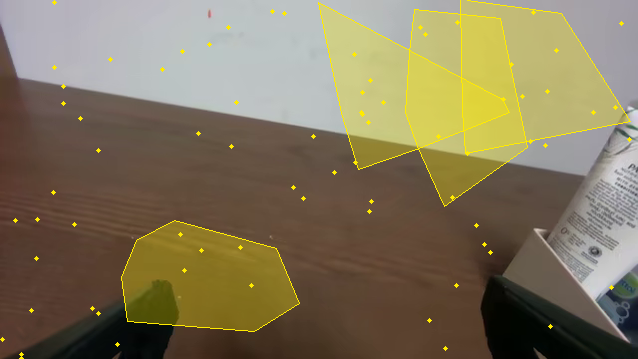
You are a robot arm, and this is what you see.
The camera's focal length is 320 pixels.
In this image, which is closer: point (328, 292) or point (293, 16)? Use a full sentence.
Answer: Of point (328, 292) and point (293, 16), the shallower in depth is point (328, 292).
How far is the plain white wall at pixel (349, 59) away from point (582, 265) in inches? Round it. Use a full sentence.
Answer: A string stretched from the plain white wall at pixel (349, 59) to point (582, 265) would measure 17 inches.
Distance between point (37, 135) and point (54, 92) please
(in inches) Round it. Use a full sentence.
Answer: The real-world distance between point (37, 135) and point (54, 92) is approximately 7 inches.
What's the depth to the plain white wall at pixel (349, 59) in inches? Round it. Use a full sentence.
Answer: From the lens, the plain white wall at pixel (349, 59) is about 21 inches away.
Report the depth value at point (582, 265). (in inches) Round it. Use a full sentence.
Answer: The estimated depth of point (582, 265) from the camera is 10 inches.
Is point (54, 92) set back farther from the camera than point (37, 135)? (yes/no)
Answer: yes
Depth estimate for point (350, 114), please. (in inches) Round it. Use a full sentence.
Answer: Along the camera's viewing axis, point (350, 114) is 23 inches out.
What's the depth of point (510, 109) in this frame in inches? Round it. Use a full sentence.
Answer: From the viewpoint of this photo, point (510, 109) is 23 inches away.
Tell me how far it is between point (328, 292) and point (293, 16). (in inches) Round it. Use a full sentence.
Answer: The actual distance between point (328, 292) and point (293, 16) is close to 17 inches.
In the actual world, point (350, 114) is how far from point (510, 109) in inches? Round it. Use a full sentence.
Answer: The actual distance between point (350, 114) and point (510, 109) is close to 11 inches.
